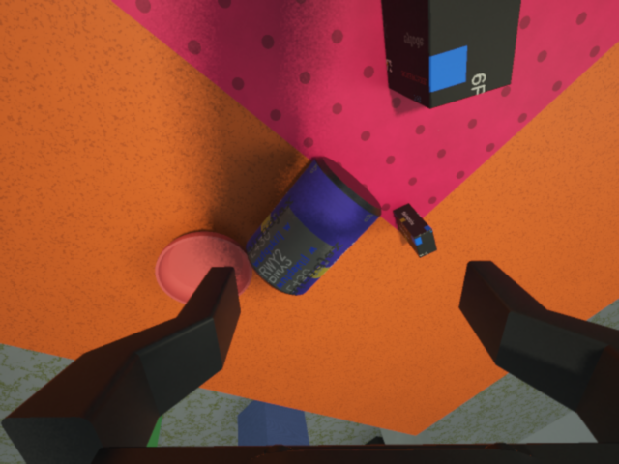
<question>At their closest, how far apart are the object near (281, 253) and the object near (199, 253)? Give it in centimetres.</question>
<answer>1.0</answer>
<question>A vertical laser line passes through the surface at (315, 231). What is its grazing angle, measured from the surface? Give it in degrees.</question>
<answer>67</answer>
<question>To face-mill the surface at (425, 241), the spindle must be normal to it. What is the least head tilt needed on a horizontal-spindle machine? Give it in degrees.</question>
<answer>90</answer>
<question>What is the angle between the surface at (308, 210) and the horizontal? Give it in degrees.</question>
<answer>48</answer>
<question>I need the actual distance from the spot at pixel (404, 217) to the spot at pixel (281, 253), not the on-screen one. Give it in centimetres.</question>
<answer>14.0</answer>
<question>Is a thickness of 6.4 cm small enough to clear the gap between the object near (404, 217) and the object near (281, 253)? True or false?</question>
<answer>false</answer>
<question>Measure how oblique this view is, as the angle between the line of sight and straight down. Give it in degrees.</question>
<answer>36</answer>
